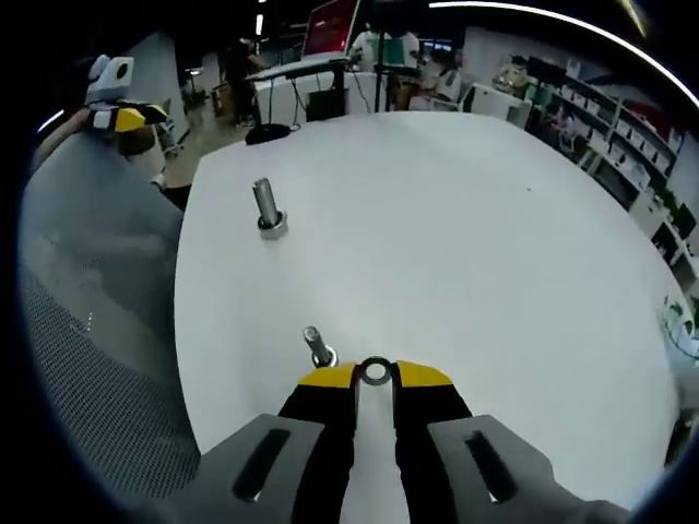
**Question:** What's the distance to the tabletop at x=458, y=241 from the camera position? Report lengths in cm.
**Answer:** roughly 26.3 cm

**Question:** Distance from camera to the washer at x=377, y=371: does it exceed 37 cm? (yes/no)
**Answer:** no

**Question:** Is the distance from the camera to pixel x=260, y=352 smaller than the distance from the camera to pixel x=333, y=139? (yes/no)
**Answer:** yes

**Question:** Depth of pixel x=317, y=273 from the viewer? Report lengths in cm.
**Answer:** roughly 23.1 cm

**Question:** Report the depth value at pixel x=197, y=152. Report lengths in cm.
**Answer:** roughly 276.9 cm

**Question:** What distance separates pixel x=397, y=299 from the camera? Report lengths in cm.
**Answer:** roughly 21.4 cm

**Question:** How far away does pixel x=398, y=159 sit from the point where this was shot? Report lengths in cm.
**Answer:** roughly 39.2 cm

